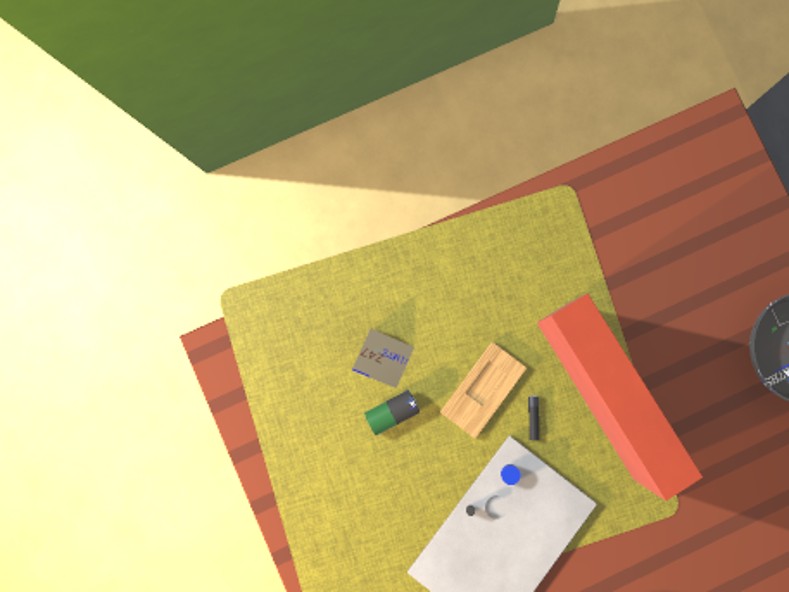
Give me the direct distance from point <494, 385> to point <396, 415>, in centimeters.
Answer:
10.5
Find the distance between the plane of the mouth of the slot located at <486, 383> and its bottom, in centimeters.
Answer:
0.4
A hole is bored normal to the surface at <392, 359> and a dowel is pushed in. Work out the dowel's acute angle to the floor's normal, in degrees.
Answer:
30
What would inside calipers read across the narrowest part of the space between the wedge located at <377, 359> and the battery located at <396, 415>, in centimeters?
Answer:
1.1
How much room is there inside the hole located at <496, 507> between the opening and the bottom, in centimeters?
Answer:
0.4
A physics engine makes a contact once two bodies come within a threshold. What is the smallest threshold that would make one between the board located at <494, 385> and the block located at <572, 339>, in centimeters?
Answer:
3.3
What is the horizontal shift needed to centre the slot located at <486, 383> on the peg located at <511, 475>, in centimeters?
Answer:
9.3
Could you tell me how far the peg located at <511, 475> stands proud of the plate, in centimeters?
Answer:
1.7
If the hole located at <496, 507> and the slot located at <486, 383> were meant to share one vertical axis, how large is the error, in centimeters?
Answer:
12.3
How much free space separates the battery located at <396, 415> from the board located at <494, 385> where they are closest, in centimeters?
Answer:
2.0
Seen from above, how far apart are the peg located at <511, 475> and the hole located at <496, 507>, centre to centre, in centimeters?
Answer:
3.6
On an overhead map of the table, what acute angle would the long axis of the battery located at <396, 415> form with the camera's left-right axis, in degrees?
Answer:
27
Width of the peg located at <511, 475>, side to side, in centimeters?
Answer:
1.9
